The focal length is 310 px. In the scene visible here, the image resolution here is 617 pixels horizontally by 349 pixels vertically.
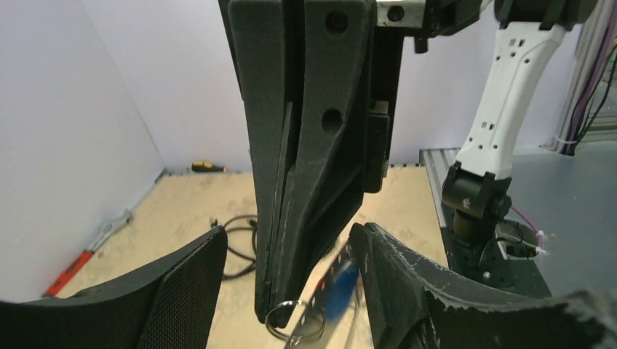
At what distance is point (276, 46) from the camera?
11.0 cm

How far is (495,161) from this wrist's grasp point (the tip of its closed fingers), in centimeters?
37.3

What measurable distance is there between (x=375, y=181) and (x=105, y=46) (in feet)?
2.799

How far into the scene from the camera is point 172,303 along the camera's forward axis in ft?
0.279

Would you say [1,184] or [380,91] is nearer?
[380,91]

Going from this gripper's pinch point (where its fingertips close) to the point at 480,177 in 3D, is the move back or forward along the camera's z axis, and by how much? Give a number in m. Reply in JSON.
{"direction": "forward", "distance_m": 0.290}

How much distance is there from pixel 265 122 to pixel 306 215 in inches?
1.52

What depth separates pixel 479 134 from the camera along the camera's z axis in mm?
430

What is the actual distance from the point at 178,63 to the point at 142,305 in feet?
2.605

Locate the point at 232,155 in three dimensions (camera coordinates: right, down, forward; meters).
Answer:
(-0.229, -0.062, 0.884)

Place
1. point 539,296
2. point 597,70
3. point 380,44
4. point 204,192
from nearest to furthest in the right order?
1. point 380,44
2. point 539,296
3. point 597,70
4. point 204,192

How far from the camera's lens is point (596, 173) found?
2.017 ft

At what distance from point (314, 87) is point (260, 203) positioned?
48 mm

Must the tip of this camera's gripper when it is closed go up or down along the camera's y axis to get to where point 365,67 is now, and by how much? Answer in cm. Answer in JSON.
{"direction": "up", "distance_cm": 6.6}

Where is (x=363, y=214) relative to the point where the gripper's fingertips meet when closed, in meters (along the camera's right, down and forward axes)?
(0.109, 0.052, 0.486)

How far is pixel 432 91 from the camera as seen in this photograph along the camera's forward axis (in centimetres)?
69.3

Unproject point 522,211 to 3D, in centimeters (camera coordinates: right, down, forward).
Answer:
(38.0, 6.2, 56.4)

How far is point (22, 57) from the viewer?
1.883ft

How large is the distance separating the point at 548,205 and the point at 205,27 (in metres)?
0.779

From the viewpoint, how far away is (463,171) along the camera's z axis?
0.453 metres

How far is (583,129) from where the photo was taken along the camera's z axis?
65.5 centimetres

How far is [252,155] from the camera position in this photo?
122 millimetres

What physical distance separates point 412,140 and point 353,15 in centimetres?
70.9

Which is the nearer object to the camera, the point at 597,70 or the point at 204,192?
the point at 597,70

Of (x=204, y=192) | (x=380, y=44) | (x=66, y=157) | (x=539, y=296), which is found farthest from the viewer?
(x=204, y=192)

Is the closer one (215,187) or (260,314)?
(260,314)

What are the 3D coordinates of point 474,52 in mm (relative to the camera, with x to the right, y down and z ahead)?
(329, -253, 631)
